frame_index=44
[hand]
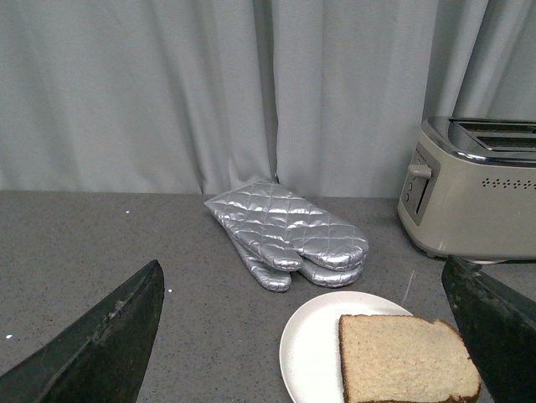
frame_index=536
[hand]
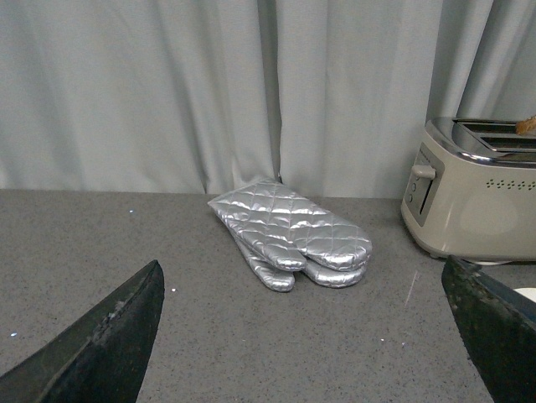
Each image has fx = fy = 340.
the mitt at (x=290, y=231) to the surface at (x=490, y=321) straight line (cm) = 46.0
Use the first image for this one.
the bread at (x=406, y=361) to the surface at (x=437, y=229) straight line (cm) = 21.8
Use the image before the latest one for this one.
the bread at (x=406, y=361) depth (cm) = 36.3
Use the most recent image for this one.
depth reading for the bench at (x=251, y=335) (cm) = 40.7
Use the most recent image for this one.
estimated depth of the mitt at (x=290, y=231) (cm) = 53.9
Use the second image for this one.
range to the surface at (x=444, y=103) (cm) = 57.9
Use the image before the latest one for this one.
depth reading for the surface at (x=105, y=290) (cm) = 46.0
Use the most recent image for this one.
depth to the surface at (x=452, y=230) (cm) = 49.0
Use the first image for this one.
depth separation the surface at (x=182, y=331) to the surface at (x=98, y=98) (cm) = 17.2
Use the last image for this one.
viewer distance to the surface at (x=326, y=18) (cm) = 49.7
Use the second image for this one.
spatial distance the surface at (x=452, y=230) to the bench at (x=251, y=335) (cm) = 32.8
